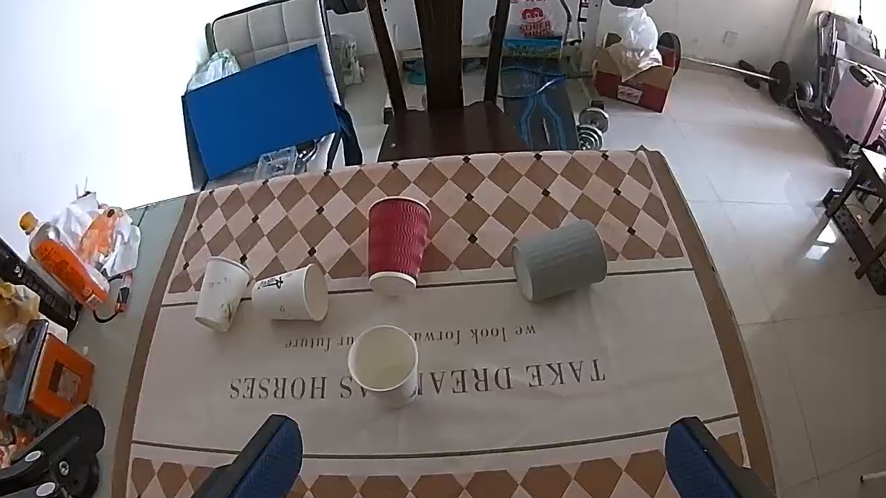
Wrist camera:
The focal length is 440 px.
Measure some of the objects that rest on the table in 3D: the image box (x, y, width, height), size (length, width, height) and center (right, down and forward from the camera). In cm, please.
- white paper cup: [251, 264, 77, 58], [10.1, 6.6, 7.1], [-20.3, 7.0, 56.0] cm
- gray ribbed cup: [513, 221, 94, 81], [10.5, 6.6, 8.4], [14.7, 2.6, 55.0] cm
- white paper cup: [194, 257, 57, 75], [9.3, 5.6, 6.6], [-31.6, 6.6, 57.8] cm
- red paper cup: [368, 196, 63, 100], [10.6, 7.7, 8.5], [-5.6, 0.3, 58.8] cm

